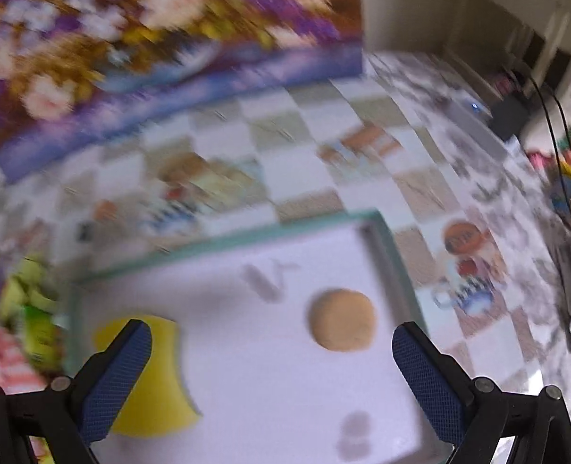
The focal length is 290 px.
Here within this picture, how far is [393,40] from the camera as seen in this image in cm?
42.2

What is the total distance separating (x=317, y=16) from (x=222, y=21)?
12.1cm

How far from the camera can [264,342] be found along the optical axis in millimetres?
221

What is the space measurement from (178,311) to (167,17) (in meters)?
0.327

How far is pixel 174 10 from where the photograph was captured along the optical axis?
248 mm

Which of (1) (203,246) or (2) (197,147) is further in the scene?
(2) (197,147)

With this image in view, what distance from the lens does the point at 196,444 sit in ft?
0.593

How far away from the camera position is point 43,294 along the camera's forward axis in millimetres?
209

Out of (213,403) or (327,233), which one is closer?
(213,403)

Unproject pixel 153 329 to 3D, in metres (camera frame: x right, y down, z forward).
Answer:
(-0.099, 0.074, 0.195)

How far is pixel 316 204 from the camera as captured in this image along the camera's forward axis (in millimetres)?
280

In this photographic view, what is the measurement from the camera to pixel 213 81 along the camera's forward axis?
0.330 m

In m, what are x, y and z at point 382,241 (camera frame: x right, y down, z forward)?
(0.085, 0.008, 0.244)

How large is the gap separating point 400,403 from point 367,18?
541mm

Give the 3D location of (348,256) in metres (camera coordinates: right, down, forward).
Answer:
(0.056, 0.021, 0.253)

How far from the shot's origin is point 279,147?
311 mm

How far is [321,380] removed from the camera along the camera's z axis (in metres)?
0.206

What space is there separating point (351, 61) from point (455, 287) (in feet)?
1.050

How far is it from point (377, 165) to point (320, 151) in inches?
2.55

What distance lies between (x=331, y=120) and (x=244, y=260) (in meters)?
0.200
